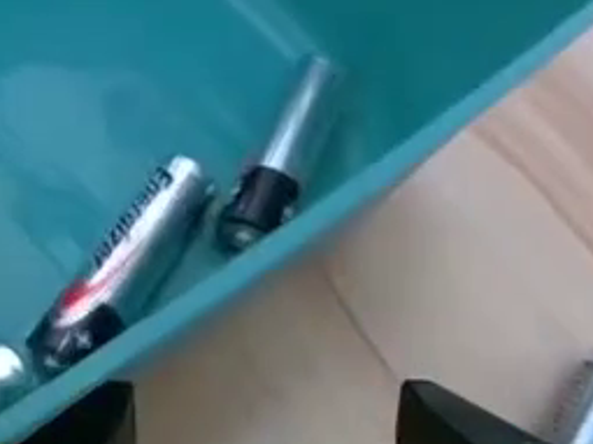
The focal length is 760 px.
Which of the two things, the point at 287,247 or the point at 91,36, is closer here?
the point at 287,247

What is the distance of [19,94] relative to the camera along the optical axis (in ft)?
0.555

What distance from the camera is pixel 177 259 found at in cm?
15.8

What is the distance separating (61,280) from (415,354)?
3.00 inches

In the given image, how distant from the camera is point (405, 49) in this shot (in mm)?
176

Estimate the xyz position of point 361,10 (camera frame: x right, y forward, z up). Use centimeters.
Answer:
(1.4, 18.2, 4.8)

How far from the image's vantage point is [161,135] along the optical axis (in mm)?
173

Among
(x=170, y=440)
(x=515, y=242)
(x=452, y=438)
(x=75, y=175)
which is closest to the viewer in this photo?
(x=452, y=438)

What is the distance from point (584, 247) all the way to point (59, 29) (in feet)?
0.445

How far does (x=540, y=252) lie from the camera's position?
0.600 feet

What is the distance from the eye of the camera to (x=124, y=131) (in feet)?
0.561

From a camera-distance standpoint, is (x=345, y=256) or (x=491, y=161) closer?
(x=345, y=256)

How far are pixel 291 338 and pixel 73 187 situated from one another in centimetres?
5.8

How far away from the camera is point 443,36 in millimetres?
168

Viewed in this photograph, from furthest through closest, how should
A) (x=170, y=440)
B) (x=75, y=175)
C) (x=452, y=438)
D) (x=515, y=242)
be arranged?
1. (x=515, y=242)
2. (x=75, y=175)
3. (x=170, y=440)
4. (x=452, y=438)

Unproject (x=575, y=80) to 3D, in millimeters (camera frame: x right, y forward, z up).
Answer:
(72, 213, 37)

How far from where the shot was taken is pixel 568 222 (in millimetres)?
189

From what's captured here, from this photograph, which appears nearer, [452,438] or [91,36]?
[452,438]

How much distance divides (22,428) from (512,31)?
12.0cm

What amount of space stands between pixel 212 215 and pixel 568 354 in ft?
0.274

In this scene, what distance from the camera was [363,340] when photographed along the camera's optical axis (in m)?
0.161

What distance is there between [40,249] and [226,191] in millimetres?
43

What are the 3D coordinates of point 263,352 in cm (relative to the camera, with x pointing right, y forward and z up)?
(-0.7, 15.4, -2.7)
